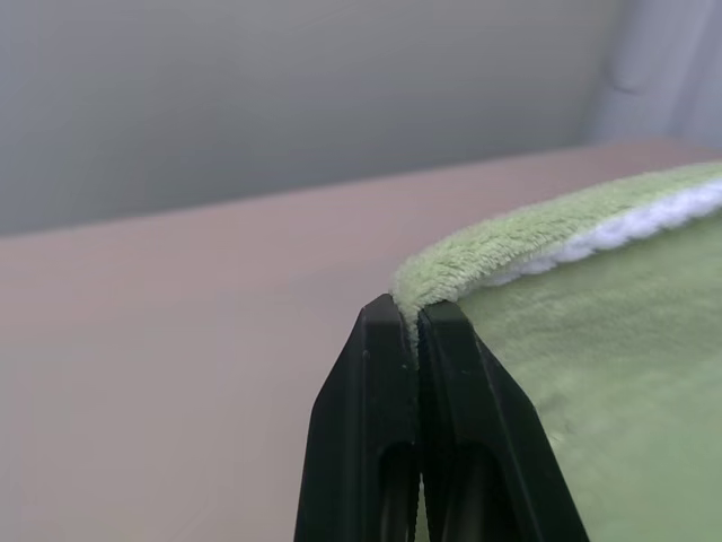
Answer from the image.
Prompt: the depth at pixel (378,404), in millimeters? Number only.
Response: 64

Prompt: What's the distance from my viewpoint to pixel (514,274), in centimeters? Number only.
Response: 9.4

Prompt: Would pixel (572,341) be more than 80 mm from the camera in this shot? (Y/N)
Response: Y

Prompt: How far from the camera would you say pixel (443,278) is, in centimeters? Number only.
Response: 8.6

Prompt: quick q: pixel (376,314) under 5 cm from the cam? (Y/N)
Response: N

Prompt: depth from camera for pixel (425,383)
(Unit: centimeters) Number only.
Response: 7.4

